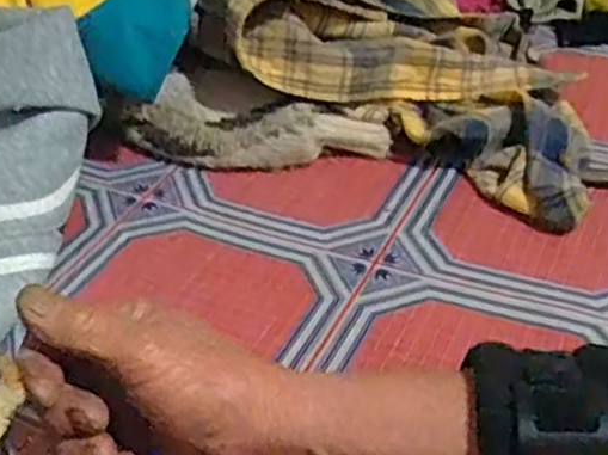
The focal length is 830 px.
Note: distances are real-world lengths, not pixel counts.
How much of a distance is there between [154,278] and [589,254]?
0.872 ft

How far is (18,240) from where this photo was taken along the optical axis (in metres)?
0.47

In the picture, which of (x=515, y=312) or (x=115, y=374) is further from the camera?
(x=515, y=312)

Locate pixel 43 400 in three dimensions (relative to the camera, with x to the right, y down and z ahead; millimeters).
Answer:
(-102, 68, 322)

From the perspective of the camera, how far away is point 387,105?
59.3 cm

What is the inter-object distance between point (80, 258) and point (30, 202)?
52 millimetres

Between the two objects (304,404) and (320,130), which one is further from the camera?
(320,130)

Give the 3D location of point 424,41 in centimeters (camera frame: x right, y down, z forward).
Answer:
(8.8, -13.6, 60.6)

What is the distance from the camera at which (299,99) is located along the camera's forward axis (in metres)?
0.56

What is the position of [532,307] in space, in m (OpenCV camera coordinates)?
(0.125, 0.044, 0.455)

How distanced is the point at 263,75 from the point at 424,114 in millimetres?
127

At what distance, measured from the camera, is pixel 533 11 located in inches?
29.10

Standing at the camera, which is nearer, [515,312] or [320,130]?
[515,312]

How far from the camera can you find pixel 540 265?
1.687ft

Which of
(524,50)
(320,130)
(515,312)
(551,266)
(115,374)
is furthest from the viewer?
(524,50)

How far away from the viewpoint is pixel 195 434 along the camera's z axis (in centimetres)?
32.2

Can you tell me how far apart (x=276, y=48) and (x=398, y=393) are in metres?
0.29

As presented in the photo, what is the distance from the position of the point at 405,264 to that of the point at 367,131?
0.13m

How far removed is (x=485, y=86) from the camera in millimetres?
605

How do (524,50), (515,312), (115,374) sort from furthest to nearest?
(524,50)
(515,312)
(115,374)

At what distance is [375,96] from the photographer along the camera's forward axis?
1.966ft

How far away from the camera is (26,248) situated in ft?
1.56

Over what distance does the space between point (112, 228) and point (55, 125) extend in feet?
0.26
